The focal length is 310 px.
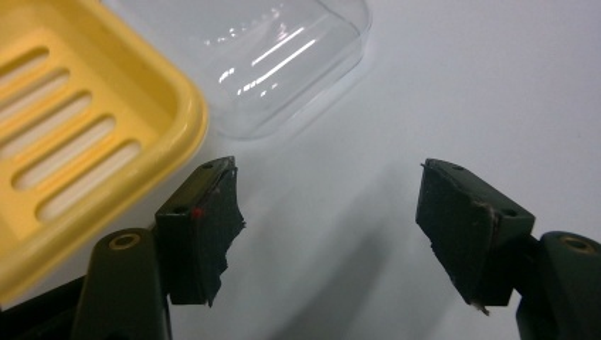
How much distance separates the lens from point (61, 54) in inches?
5.39

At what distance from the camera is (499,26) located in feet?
0.575

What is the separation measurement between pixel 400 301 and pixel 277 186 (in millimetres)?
64

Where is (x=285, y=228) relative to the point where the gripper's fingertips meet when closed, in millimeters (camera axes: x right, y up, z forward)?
(-16, -17, 9)

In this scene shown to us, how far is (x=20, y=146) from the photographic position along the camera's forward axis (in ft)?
0.397

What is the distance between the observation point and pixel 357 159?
13.5cm

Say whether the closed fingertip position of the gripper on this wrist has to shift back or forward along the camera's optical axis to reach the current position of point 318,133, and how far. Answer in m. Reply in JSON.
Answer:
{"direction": "forward", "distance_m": 0.027}

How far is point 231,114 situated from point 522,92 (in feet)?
0.480

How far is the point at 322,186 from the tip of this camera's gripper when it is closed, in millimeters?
17

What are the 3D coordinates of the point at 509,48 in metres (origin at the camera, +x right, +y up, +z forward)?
(0.116, 0.067, 0.168)

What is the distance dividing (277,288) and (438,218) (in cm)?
6.1

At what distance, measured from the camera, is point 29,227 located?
106 mm

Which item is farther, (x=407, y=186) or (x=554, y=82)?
(x=554, y=82)

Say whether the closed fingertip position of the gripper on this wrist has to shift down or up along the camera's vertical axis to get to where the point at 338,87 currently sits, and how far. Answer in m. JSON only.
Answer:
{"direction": "up", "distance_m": 0.047}

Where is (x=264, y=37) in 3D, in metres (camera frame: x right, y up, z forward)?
(-0.019, 0.070, 0.163)

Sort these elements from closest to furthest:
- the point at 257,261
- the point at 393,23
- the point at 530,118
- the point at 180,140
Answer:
the point at 180,140
the point at 257,261
the point at 530,118
the point at 393,23

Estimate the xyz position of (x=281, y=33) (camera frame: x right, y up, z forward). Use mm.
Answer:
(-10, 74, 165)

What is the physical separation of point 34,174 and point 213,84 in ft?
0.265

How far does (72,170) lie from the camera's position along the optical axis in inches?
4.59

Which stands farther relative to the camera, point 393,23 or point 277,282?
point 393,23

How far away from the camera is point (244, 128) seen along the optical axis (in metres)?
0.139

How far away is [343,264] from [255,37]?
123mm

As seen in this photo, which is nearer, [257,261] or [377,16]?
[257,261]

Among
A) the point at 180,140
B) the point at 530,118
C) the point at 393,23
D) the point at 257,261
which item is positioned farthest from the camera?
the point at 393,23

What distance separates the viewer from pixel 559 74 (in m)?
0.162

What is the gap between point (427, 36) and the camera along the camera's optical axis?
169 mm

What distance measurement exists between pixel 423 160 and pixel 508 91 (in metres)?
0.066
